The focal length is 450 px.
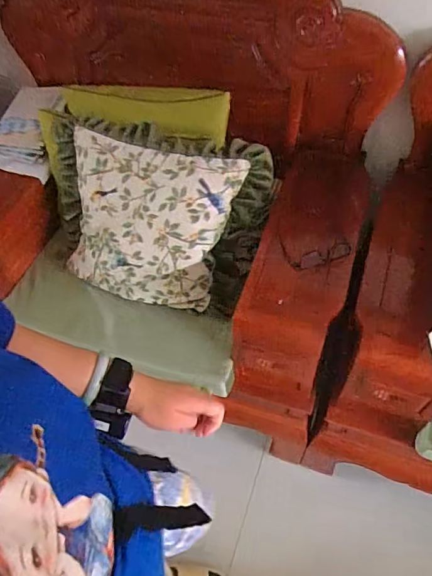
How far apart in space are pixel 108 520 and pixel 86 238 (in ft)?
2.796

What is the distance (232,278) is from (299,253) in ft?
0.626

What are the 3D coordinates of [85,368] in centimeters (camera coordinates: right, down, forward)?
(-15.4, 9.5, 52.7)

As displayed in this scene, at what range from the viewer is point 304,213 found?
1.084 metres

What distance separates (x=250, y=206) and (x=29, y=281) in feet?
2.072

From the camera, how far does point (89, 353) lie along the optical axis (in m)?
0.537

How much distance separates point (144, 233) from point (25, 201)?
423 mm

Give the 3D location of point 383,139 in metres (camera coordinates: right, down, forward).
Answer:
(0.459, -0.406, 1.223)

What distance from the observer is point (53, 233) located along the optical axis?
121.9 cm

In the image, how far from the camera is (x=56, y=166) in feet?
3.765

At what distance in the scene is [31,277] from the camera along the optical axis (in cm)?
121.7

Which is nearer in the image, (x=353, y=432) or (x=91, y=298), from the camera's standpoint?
(x=353, y=432)

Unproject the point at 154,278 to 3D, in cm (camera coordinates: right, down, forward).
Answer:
(-14.8, -2.2, 107.3)

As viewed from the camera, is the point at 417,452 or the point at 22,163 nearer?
the point at 417,452

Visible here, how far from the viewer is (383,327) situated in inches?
35.27

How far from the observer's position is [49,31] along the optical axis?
1172mm

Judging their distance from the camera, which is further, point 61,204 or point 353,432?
point 61,204

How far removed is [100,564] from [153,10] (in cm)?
108.0

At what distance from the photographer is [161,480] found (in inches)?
26.57

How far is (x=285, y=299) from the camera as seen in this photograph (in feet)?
3.172

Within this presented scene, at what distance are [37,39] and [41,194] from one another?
1.369 ft
